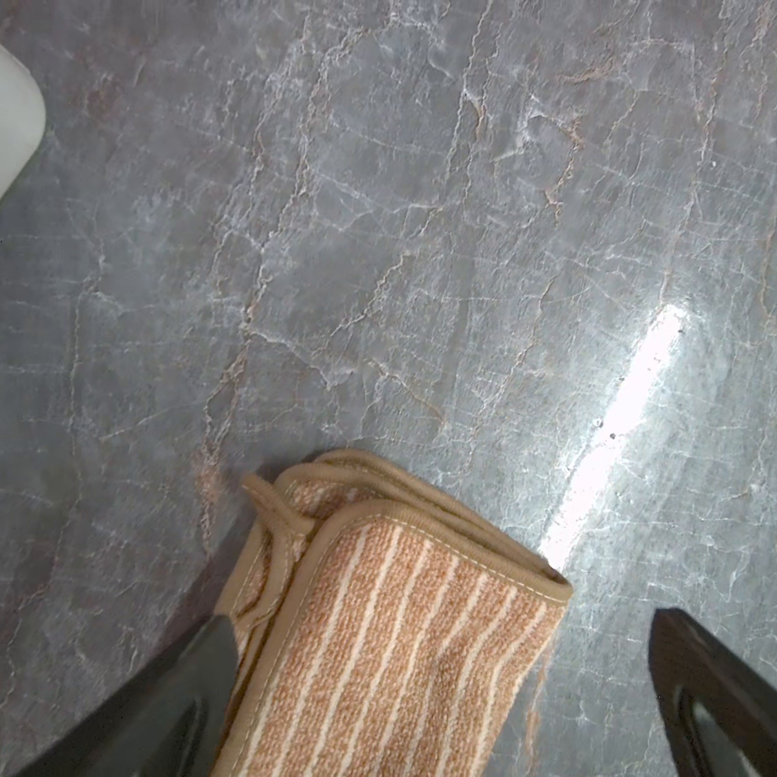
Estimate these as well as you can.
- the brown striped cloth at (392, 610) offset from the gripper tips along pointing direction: 58 mm
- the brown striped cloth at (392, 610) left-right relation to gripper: left
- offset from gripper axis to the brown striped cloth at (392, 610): left: 20 mm, down: 69 mm
